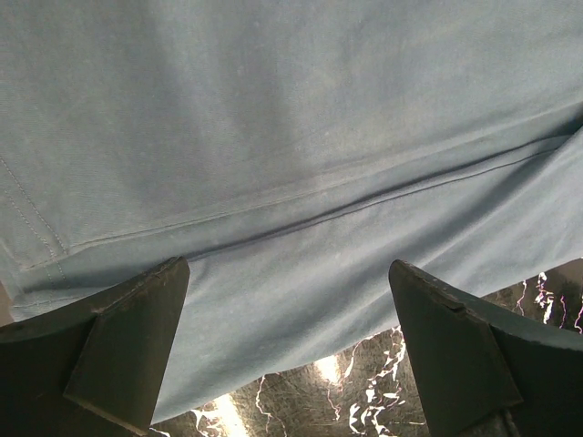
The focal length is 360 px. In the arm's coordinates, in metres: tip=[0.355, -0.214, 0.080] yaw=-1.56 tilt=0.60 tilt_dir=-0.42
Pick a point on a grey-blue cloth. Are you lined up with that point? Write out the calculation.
Grey-blue cloth: pixel (294, 146)
Where the gripper would land if lowered straight down: (258, 218)
Gap right in the image ≈ 0.020 m
Gap up in the image ≈ 0.043 m
Image right, in the arm's axes = (cos(yaw), sin(yaw)) = (cos(-1.56), sin(-1.56)) = (0.011, -1.000)
Image up, in the arm's axes = (-sin(yaw), cos(yaw)) = (1.000, 0.011)
Move = gap right × image right + gap up × image up = 0.020 × (0.011, -1.000) + 0.043 × (1.000, 0.011) = (0.043, -0.020) m
Target = tip + move = (0.355, -0.214) + (0.043, -0.020) = (0.398, -0.234) m
Distance to move = √(0.043² + (-0.020)²) = 0.047 m
Lined up (within 0.02 m)? 0.047 ≥ 0.02, so no
